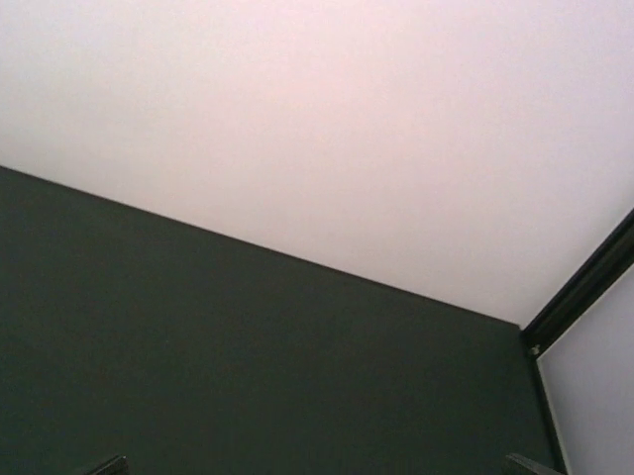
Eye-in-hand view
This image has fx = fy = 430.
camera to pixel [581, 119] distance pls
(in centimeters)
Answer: 45.8
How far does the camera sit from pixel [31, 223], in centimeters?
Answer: 53.8
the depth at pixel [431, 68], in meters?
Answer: 0.452
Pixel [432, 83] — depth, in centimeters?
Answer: 46.0
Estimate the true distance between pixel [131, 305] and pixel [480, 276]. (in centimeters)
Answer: 45.1
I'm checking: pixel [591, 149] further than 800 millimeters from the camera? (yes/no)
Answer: No.
